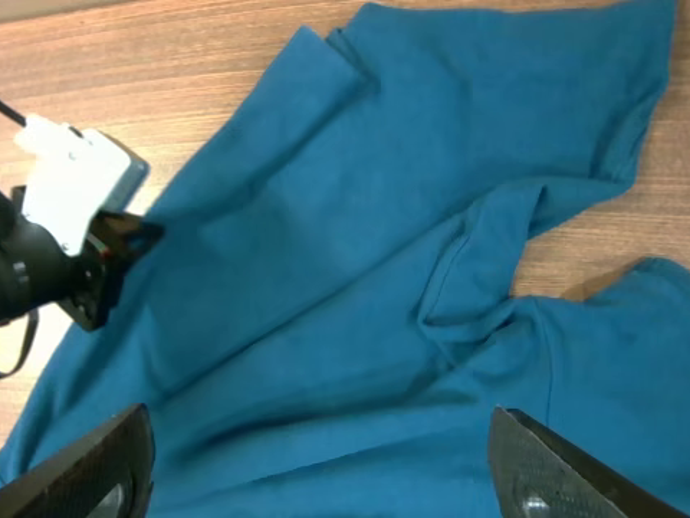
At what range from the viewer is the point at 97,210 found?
29.3cm

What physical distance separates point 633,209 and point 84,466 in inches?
14.74

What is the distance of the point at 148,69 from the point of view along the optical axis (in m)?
0.455

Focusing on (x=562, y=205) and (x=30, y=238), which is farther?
(x=562, y=205)

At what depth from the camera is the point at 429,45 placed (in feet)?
1.282

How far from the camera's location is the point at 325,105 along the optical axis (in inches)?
15.24

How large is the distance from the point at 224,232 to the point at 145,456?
12.62 inches

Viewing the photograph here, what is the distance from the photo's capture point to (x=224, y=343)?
378 millimetres

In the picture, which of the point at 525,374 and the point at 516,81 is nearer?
the point at 525,374

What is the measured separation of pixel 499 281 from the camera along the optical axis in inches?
13.40

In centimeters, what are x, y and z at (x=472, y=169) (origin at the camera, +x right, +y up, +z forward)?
(9.8, 7.0, 36.3)

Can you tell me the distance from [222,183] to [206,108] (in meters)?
0.092

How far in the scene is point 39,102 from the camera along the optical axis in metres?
0.477

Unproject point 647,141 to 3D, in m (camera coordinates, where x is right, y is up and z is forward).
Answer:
(0.223, 0.087, 0.348)

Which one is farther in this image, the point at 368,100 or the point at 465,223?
the point at 368,100

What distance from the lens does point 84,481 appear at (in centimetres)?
6.6

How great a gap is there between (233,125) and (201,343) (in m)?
0.186
